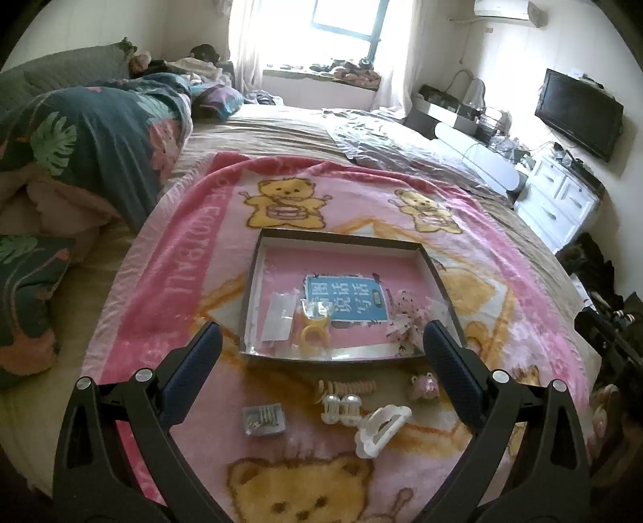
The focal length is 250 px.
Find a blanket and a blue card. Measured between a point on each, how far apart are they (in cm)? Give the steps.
Blanket: at (181, 276), depth ≈ 34.6 cm
Blue card: at (358, 298), depth ≈ 36.9 cm
Offset across the image ≈ 27.7 cm
Depth offset = 36.9 − 34.6 = 2.3 cm
Straight-line distance = √(offset across the image² + depth offset²) = √(27.7² + 2.3²) = 27.8 cm
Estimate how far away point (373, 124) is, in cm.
136.2
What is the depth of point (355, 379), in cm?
27.7
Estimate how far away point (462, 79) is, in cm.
203.7
